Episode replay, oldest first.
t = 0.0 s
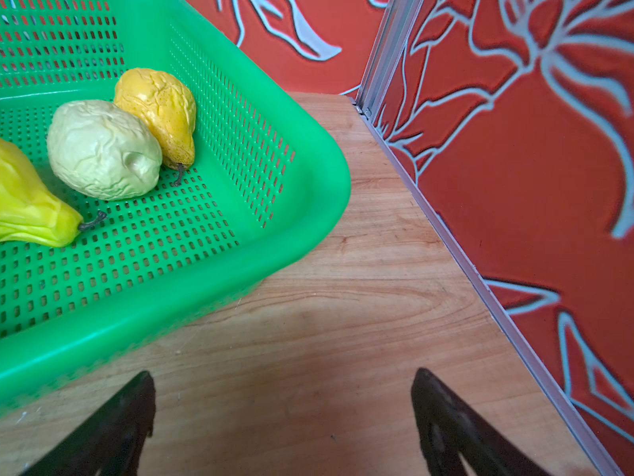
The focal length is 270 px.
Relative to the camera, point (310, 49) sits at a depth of 42 centimetres.
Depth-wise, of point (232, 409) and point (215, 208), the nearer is point (232, 409).
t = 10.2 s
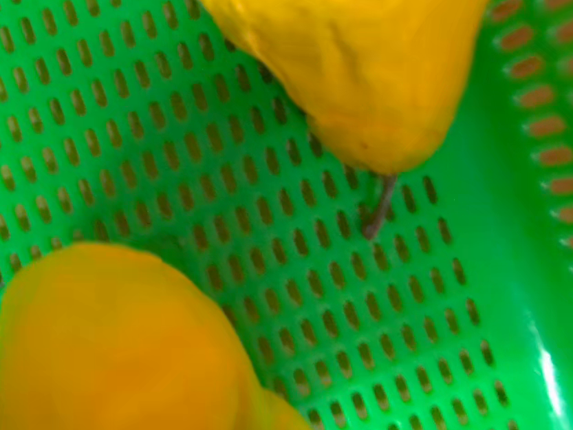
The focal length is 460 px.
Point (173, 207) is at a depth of 13 centimetres.
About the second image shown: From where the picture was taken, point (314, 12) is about 10 centimetres away.
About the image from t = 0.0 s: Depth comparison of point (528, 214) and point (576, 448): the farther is point (528, 214).
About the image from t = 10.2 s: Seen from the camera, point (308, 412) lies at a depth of 14 centimetres.
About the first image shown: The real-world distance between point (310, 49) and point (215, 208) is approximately 34 centimetres.
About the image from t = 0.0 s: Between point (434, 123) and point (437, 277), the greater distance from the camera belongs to point (434, 123).
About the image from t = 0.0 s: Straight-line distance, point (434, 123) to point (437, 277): 21 centimetres.
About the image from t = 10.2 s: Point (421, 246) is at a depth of 15 centimetres.
